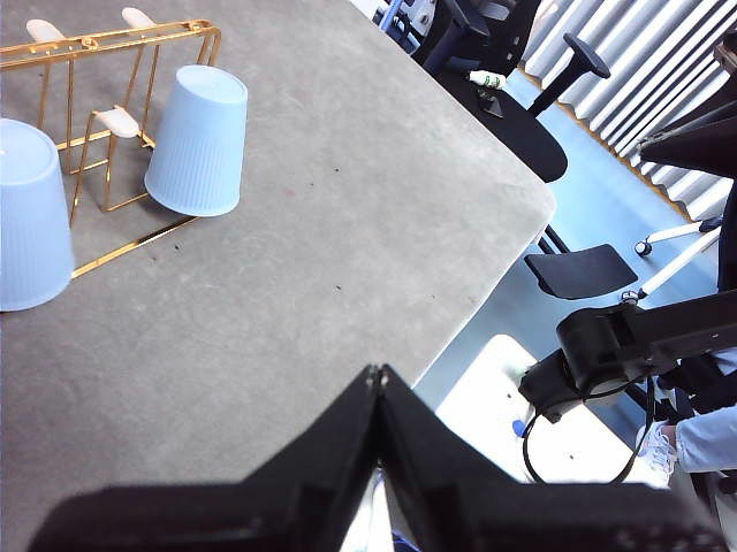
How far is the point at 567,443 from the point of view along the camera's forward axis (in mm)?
581

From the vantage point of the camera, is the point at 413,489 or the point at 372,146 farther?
the point at 372,146

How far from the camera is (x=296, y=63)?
770mm

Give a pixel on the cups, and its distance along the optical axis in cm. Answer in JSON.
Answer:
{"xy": [29, 220], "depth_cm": 31.9}

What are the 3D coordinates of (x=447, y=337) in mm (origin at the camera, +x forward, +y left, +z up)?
(589, -79, -69)

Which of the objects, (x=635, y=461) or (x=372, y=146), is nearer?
(x=635, y=461)

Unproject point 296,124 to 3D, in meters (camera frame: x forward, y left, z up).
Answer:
(0.689, 0.106, 0.200)

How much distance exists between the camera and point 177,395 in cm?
41.7

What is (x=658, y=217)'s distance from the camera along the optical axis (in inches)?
115.77

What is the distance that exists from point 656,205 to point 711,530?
11.148ft

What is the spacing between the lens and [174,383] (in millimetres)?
421

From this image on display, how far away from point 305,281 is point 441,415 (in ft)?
0.641

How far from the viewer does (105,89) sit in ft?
1.869

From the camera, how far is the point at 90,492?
35.3 centimetres

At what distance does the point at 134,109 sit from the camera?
0.571 metres

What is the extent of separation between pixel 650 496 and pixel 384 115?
2.604 ft

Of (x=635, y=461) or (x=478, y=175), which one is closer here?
(x=635, y=461)

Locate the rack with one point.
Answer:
(115, 41)

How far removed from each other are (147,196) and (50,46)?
0.588 feet
